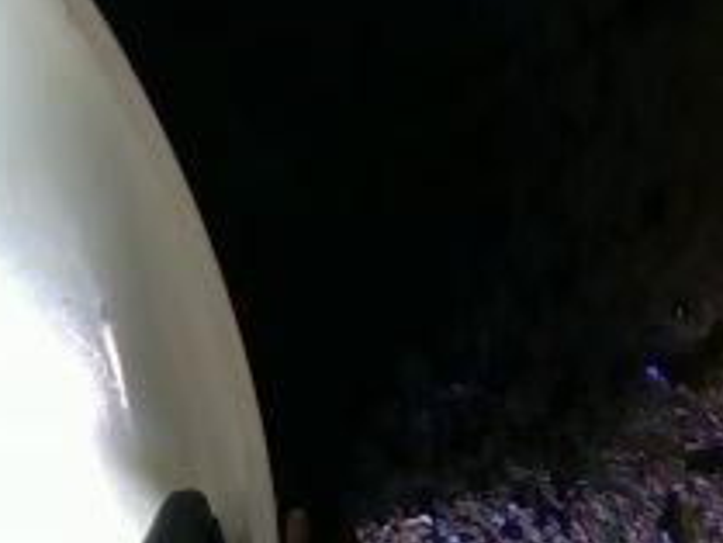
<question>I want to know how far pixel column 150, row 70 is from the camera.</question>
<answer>Approximately 4.0 in.</answer>
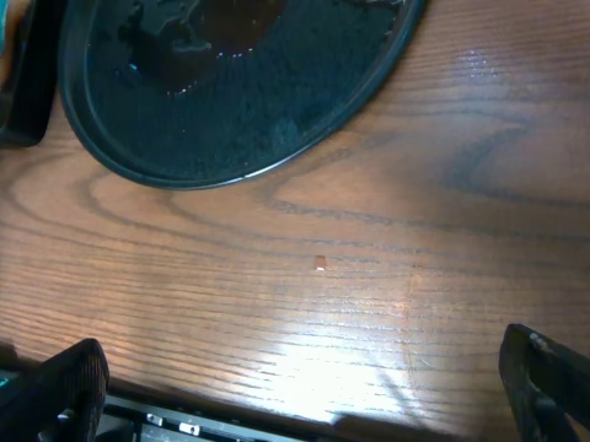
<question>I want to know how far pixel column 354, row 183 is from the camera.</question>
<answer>Approximately 11.3 in.</answer>
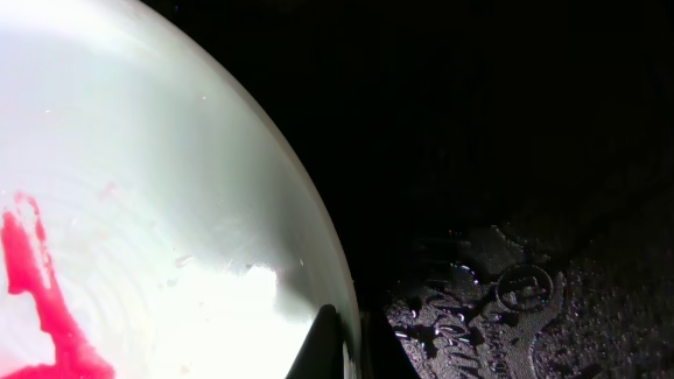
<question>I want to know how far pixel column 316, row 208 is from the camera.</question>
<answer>Approximately 4.1 in.</answer>
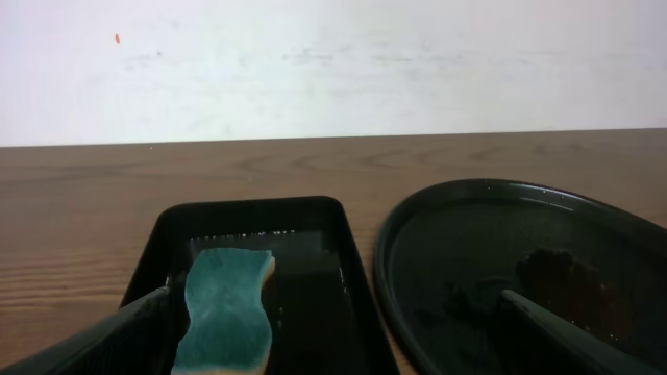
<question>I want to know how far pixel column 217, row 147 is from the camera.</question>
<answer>Approximately 22.5 in.</answer>
